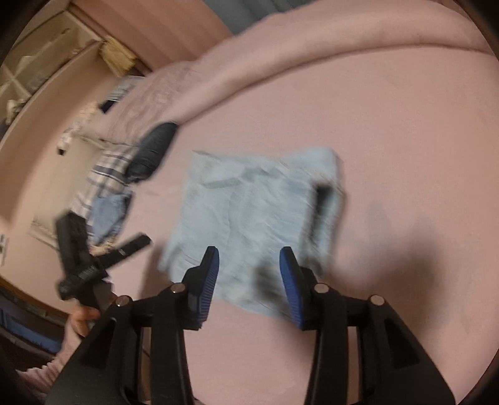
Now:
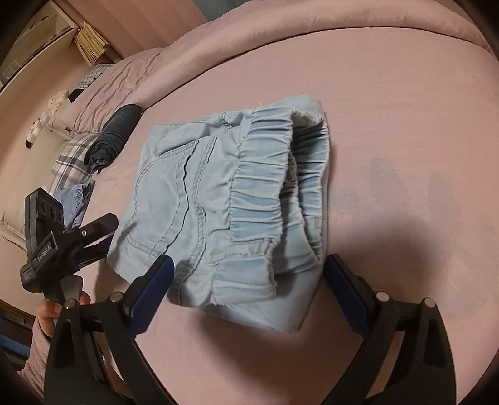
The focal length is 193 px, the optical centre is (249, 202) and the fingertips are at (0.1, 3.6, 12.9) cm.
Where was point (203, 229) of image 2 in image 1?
[245, 252]
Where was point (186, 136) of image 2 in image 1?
[228, 174]
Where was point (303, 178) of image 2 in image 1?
[317, 221]
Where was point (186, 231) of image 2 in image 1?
[233, 253]
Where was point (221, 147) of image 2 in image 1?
[259, 194]
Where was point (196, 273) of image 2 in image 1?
[239, 280]
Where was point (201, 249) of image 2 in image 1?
[244, 266]
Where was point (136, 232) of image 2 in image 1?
[188, 250]
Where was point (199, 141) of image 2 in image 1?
[240, 181]
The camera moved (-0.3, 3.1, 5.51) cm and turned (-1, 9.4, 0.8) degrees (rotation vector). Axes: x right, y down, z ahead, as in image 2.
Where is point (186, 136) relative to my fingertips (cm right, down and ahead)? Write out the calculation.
Match in image 1: (228, 174)
Lens distortion: too large to triangulate
Depth ≈ 16.9 cm
Right of the camera ≈ -6.0 cm
Down from the camera ≈ -6.3 cm
Offset = (right, down, depth) - fingertips = (-6.0, -6.3, 16.9) - (0.1, 3.6, 12.9) = (-6.1, -9.9, 4.0) cm
If I closed now, would that point be between the fingertips? no
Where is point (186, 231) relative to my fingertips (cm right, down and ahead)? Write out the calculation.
Match in image 1: (233, 253)
Lens distortion: too large to triangulate
Depth ≈ 13.2 cm
Right of the camera ≈ -4.5 cm
Down from the camera ≈ 2.1 cm
Offset = (right, down, depth) - fingertips = (-4.5, 2.1, 13.2) - (0.1, 3.6, 12.9) = (-4.6, -1.5, 0.3) cm
If I closed now, would that point be between the fingertips? maybe
